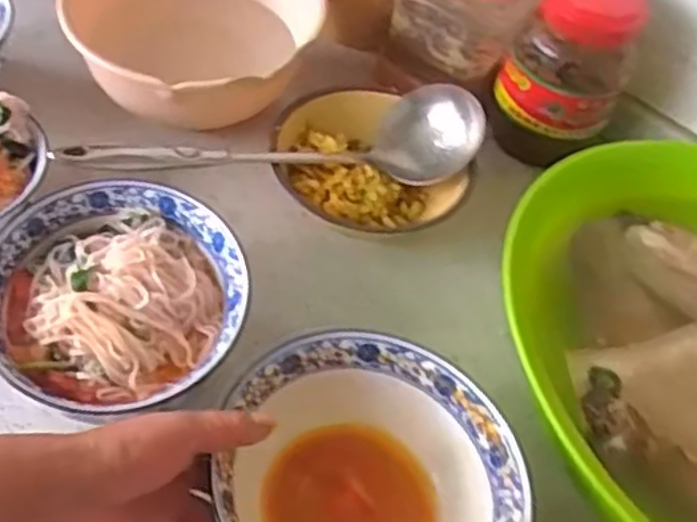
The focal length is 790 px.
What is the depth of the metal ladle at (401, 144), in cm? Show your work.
Opposite edges: (53, 150), (479, 150)
Actual size: about 32.2 cm
Apparent size = 479 - 53 = 426 px
Depth = focal length * actual size / apparent size = 790 * 32.2 / 426 = 59.7 cm
